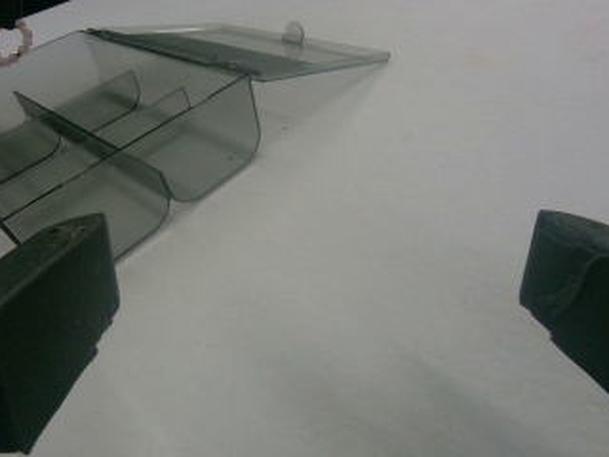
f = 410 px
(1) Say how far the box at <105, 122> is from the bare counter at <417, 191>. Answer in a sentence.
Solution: The vector from the box at <105, 122> to the bare counter at <417, 191> has a length of 209 millimeters.
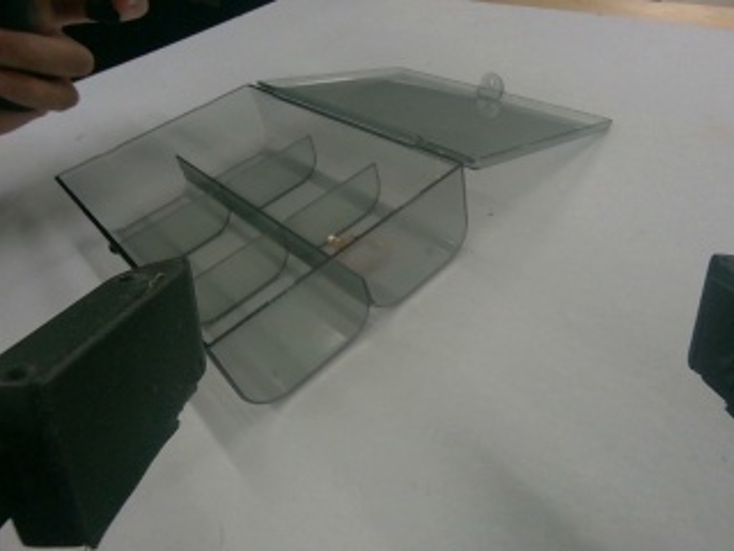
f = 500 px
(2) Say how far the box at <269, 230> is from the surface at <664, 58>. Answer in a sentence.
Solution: The vector from the box at <269, 230> to the surface at <664, 58> has a length of 288 millimeters.
